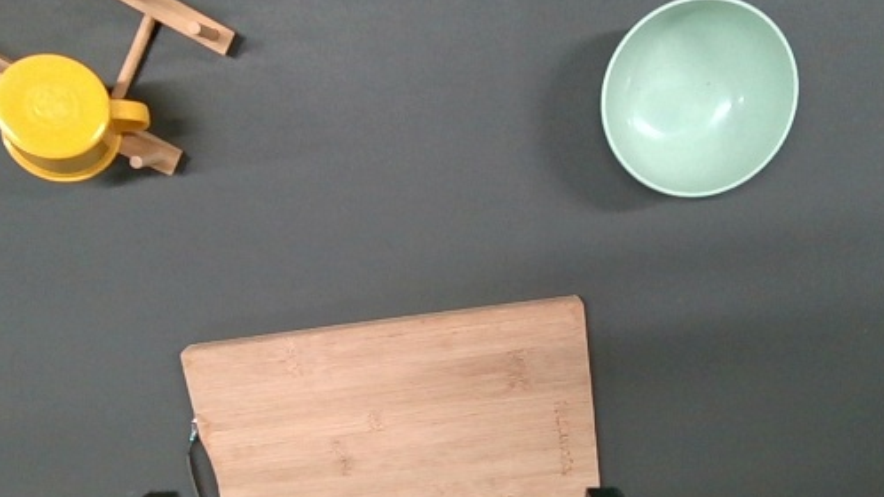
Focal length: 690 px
**Which direction of camera yaw, right or left, would take the yellow cup farther from the middle of the image?
A) left
B) right**
B

**If a hook dragged the yellow cup horizontally until it lined up with the picture's centre, would it move left or right?
A) left
B) right**
B

